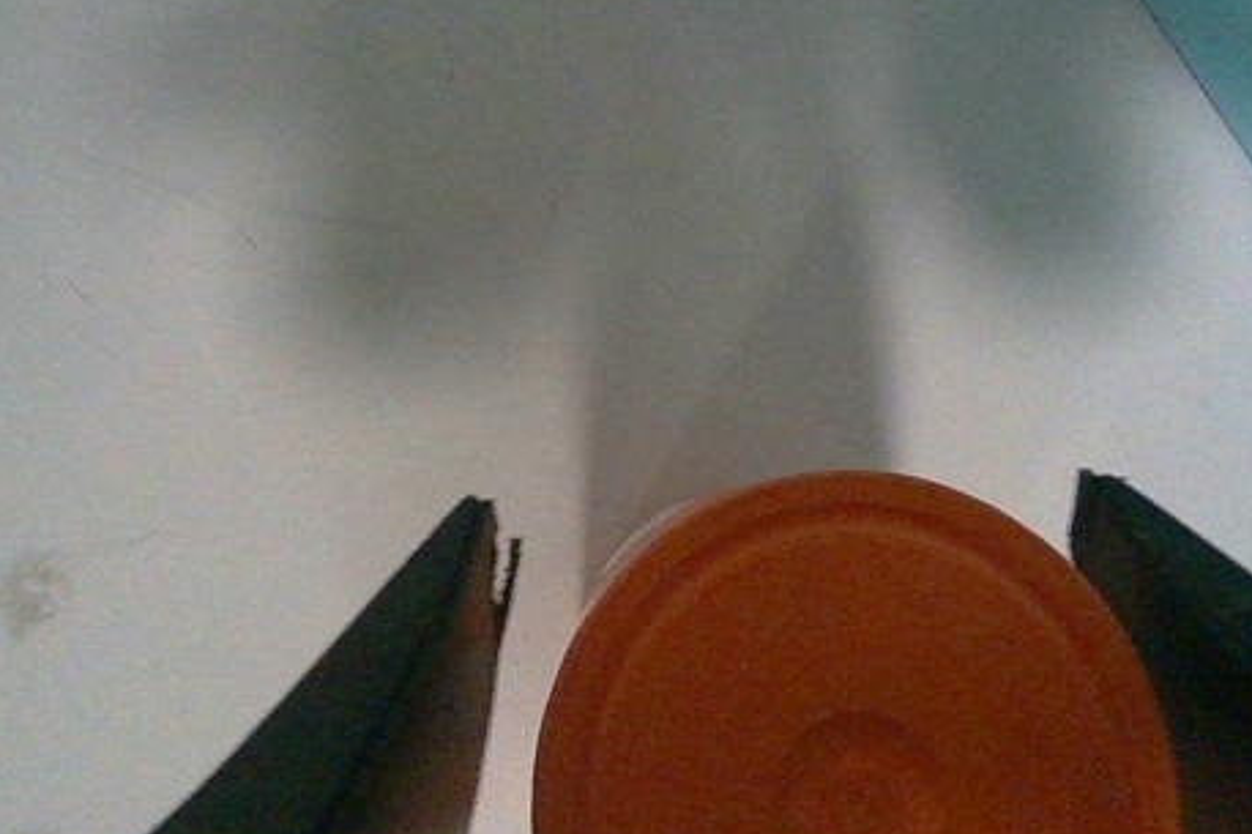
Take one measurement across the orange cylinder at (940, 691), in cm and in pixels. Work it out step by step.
Physical size ≈ 4.3 cm
Endpoints: (553, 691), (1152, 691)
Apparent size = 1152 − 553 = 599 px
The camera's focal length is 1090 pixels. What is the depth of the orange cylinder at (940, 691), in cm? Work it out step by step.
Depth = focal length × physical size ÷ apparent size = 1090 × 4.3 ÷ 599 = 7.8 cm
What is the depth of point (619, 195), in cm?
16.4
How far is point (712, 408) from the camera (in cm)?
15.8
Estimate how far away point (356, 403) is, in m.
0.15
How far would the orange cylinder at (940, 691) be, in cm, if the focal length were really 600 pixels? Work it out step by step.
Depth = focal length × physical size ÷ apparent size = 600 × 4.3 ÷ 599 = 4.3 cm
